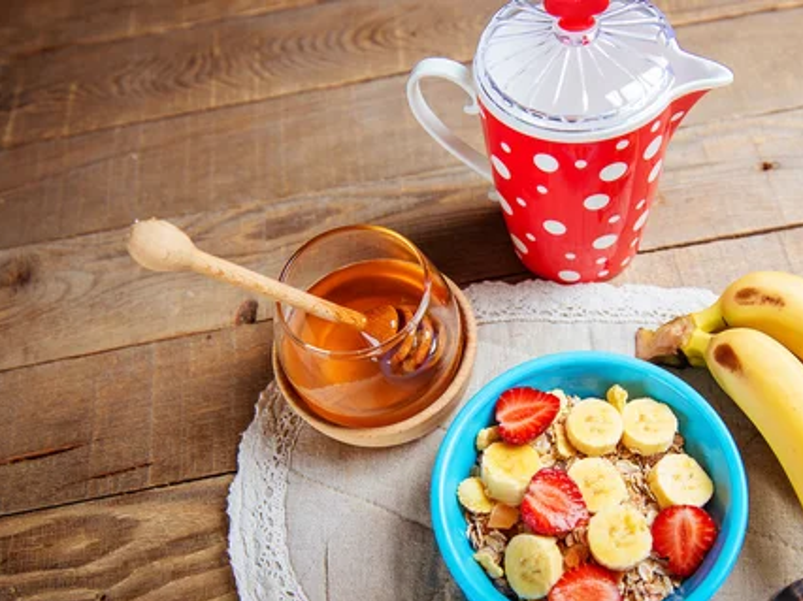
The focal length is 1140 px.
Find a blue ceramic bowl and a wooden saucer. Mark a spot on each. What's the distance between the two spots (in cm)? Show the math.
Blue ceramic bowl: at (590, 385), depth: about 57.7 cm
Wooden saucer: at (409, 422), depth: about 57.0 cm
Gap in the image plane: about 9.3 cm
Depth gap = 57.7 - 57.0 = 0.7 cm
Total distance = sqrt(gap in the image plane^2 + depth gap^2) = sqrt(9.3^2 + 0.7^2) = 9.3 cm
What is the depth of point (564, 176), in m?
0.55
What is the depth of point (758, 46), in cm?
70.5
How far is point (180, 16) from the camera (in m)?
0.76
